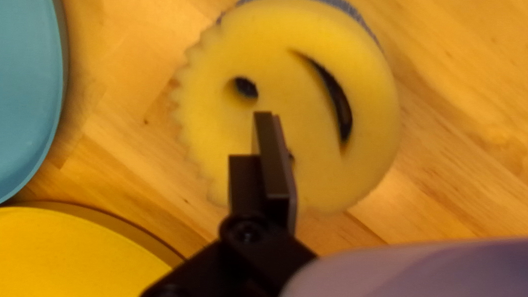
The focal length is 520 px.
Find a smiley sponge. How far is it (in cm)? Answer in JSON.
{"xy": [285, 59], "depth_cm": 21.0}
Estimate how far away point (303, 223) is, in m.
0.288
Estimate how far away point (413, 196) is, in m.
0.262
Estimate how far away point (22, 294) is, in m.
0.381
